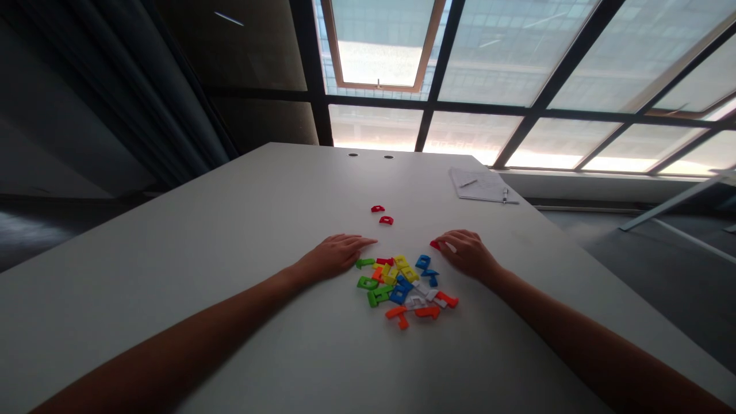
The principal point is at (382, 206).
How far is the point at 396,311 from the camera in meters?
0.305

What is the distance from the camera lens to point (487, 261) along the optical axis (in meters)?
0.347

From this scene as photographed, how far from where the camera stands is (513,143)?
159.8cm

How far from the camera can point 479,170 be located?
0.895m

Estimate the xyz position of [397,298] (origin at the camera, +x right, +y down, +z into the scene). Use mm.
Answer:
(27, 221, 324)

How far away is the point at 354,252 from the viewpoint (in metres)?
0.383

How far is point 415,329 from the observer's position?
29.4 cm

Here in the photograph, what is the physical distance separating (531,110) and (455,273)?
5.893 ft

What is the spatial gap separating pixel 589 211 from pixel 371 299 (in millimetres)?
2732

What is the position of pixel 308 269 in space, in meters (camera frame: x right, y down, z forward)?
(-0.136, 0.152, 0.330)

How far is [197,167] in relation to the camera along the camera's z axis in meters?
1.481

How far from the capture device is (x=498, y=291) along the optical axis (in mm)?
336

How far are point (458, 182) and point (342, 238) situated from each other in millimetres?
579

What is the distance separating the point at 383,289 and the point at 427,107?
60.75 inches

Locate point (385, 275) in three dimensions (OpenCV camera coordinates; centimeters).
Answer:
(0.6, 18.6, 36.7)

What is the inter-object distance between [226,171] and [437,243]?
0.965 meters

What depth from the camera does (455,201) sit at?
2.136 ft
